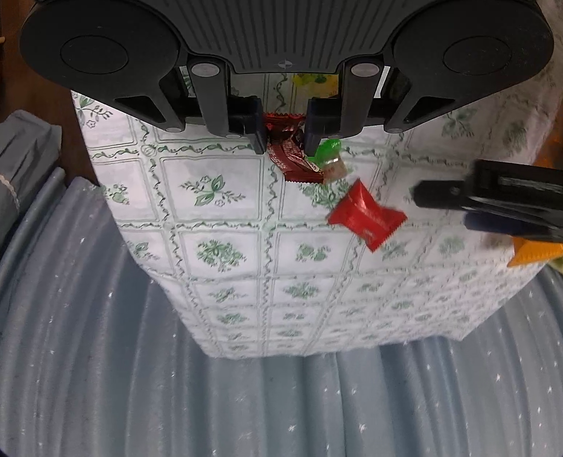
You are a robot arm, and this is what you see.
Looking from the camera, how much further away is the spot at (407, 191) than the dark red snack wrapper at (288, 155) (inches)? Approximately 4.2 inches
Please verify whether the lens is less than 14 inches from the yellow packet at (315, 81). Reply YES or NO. YES
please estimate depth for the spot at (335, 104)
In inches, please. Approximately 3.4 inches
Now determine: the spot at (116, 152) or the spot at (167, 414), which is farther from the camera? The spot at (167, 414)
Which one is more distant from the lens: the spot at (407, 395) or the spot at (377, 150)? The spot at (407, 395)
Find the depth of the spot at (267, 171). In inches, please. Approximately 8.7 inches
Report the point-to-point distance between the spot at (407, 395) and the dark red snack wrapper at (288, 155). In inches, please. Approximately 32.9 inches
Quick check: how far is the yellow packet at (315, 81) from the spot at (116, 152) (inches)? Approximately 6.5 inches
